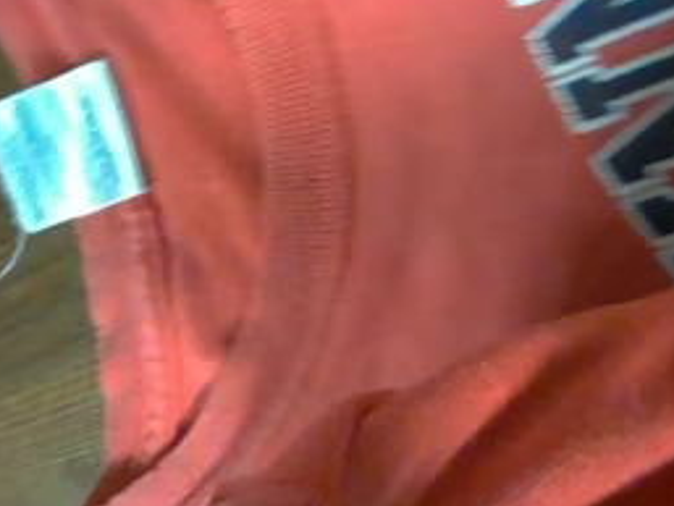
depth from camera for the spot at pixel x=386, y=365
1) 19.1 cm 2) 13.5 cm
1) 19.1 cm
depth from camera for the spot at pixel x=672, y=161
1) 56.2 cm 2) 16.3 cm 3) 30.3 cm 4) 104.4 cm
2) 16.3 cm
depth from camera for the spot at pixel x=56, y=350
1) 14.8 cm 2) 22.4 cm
2) 22.4 cm
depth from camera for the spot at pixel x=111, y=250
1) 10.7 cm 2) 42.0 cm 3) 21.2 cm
3) 21.2 cm
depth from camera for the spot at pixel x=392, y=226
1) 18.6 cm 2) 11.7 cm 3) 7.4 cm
1) 18.6 cm
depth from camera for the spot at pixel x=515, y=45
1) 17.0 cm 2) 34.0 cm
1) 17.0 cm
